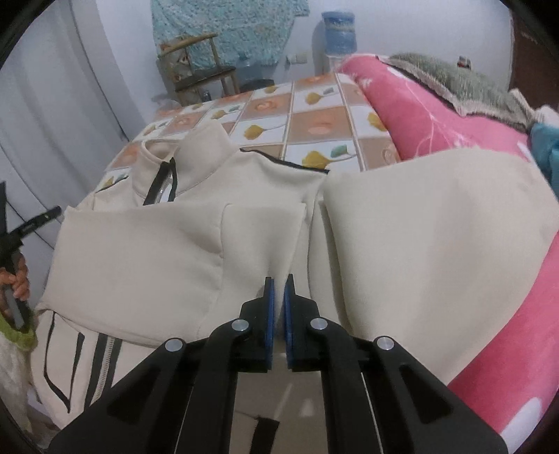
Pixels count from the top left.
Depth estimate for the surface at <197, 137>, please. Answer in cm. approximately 22.3 cm
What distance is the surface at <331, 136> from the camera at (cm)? approximately 26.9 cm
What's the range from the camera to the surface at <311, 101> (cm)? approximately 33.6 cm
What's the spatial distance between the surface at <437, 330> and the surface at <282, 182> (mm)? approximately 198 mm
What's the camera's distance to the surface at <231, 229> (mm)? approximately 178 mm
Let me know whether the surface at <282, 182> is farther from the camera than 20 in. no
